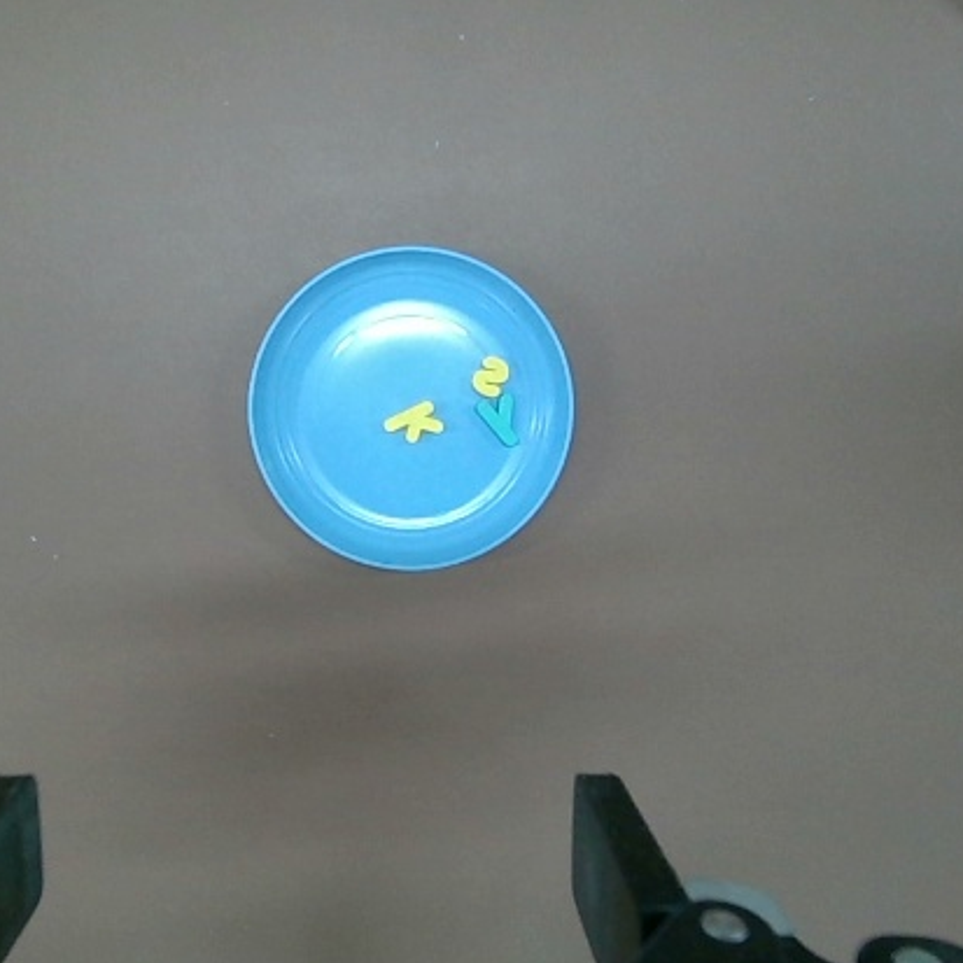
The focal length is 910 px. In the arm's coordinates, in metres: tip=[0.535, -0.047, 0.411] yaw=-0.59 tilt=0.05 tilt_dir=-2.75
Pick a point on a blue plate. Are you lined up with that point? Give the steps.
Blue plate: at (360, 502)
Where the gripper would land: (369, 467)
Error right in the image ≈ -0.007 m
Error up in the image ≈ -0.022 m
Image right, in the arm's axes = (cos(yaw), sin(yaw)) = (cos(-0.59), sin(-0.59)) = (0.831, -0.556)
Image up, in the arm's axes = (-sin(yaw), cos(yaw)) = (0.556, 0.831)
Move = error right · image right + error up · image up = -0.007 · (0.831, -0.556) + (-0.022) · (0.556, 0.831) = (-0.018, -0.014) m
Goal = tip + move = (0.535, -0.047) + (-0.018, -0.014) = (0.517, -0.061) m
Length of the move = √((-0.018)² + (-0.014)²) = 0.023 m
Lined up (within 0.02 m)? 0.023 ≥ 0.02, so no
